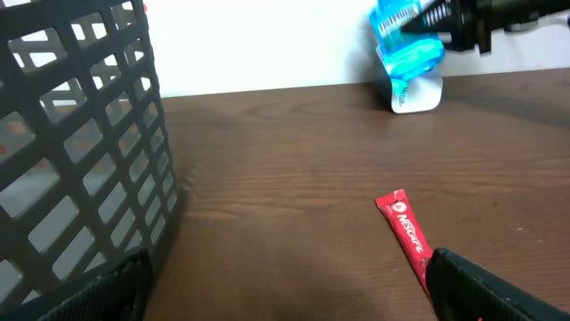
In camera coordinates, the point at (63, 291) has a depth of 7 centimetres.
In camera coordinates, the point at (267, 272) has a depth of 27 centimetres.
In camera coordinates, the point at (492, 217) has a depth of 31 centimetres.
